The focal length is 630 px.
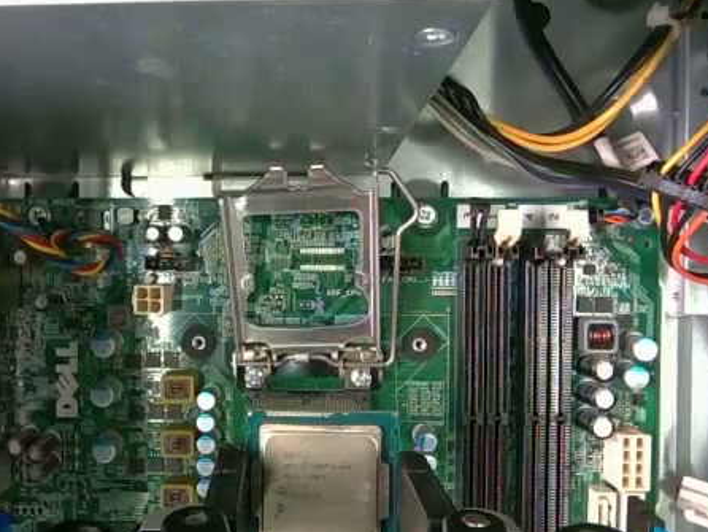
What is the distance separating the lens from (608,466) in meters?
0.215

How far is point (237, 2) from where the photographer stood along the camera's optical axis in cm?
7.3

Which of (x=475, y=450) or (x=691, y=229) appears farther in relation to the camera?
(x=475, y=450)

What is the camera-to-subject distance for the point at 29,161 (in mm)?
183

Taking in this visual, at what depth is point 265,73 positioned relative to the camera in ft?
0.334

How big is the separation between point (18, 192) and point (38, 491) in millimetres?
107

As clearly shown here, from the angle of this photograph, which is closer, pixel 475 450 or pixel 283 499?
pixel 283 499

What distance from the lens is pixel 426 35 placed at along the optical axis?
0.282ft

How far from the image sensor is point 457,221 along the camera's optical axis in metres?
0.216

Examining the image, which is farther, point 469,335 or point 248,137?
point 469,335

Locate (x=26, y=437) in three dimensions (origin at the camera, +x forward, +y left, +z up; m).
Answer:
(0.203, 0.111, -0.058)

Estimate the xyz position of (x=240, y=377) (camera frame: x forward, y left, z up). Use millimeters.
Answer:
(212, 39, -38)

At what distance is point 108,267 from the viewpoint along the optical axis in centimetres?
21.1

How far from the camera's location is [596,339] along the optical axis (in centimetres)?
21.3

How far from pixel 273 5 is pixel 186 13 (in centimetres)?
1.1

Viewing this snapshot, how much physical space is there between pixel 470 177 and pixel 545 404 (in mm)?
81

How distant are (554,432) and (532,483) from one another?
1.9 cm
